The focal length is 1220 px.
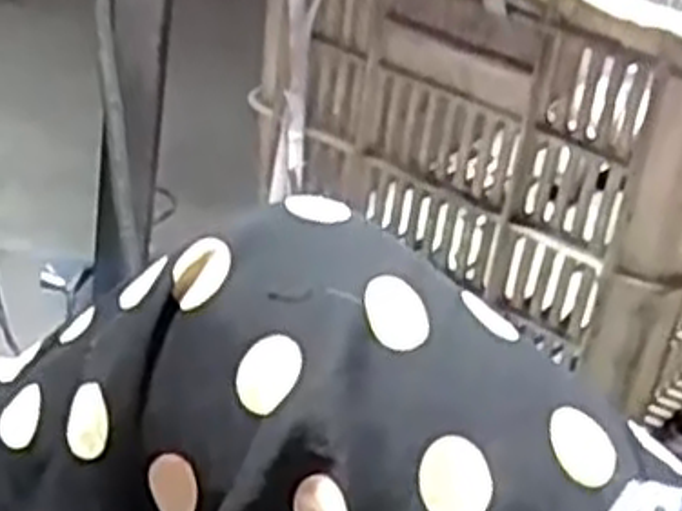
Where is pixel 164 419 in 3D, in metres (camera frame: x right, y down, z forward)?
(-0.060, 0.055, 0.412)

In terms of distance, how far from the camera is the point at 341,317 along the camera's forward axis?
398mm

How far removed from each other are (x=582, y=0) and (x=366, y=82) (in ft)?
0.51

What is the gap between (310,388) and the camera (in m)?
0.39

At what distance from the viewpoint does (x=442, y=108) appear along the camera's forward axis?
69.5cm

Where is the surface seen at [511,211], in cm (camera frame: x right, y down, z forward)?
(9.6, -2.4, 68.6)

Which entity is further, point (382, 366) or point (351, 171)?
point (351, 171)

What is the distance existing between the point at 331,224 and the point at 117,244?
73.8 cm

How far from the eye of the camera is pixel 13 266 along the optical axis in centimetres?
135.3

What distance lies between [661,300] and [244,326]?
331mm

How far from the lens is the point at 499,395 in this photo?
0.40 m

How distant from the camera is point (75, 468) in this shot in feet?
1.42

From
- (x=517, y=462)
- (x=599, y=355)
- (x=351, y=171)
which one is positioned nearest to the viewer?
(x=517, y=462)

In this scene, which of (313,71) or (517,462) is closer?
(517,462)

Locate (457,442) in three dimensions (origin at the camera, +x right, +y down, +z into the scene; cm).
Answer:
(3.7, 5.9, 38.4)

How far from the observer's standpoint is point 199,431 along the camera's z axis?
1.330ft

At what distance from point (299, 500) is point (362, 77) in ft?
1.26

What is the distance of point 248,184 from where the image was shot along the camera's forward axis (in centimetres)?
163.2

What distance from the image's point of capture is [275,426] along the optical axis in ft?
1.27

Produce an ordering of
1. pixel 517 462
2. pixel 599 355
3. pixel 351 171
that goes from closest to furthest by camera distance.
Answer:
pixel 517 462 < pixel 599 355 < pixel 351 171

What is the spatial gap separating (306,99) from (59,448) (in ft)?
1.13

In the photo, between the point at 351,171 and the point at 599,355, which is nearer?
the point at 599,355
